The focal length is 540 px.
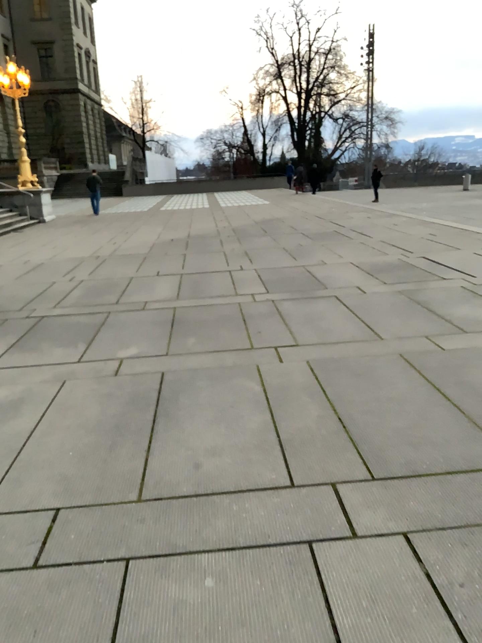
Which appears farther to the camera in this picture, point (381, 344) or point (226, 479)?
point (381, 344)

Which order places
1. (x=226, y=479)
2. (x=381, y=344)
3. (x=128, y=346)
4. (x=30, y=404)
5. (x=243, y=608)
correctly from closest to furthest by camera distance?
(x=243, y=608) → (x=226, y=479) → (x=30, y=404) → (x=381, y=344) → (x=128, y=346)

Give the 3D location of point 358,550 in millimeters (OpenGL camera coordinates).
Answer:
(477, -943, -2146)

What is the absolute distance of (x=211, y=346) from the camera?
4.73 meters

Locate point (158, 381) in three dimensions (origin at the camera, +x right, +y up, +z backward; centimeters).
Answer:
(-61, -50, -402)

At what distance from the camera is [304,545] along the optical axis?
2.19 meters

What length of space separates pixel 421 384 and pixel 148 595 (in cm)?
242

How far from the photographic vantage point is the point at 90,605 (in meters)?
1.95

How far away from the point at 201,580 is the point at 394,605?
706 mm

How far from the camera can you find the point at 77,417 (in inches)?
138

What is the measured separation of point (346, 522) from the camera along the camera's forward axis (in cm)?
231

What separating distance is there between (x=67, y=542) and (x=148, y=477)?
55cm

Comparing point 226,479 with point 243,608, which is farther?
point 226,479

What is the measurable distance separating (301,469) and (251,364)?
160cm

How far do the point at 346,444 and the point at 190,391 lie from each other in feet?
4.18

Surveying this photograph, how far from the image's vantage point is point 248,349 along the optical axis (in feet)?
15.2

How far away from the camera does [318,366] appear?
13.6 ft

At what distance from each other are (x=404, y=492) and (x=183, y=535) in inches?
40.9

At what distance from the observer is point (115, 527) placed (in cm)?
237

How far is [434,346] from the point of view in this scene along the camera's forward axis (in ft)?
14.4

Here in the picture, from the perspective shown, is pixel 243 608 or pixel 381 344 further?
pixel 381 344

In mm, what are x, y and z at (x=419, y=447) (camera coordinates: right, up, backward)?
(971, -718, -2902)

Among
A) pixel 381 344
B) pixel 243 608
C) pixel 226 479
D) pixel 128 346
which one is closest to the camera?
pixel 243 608
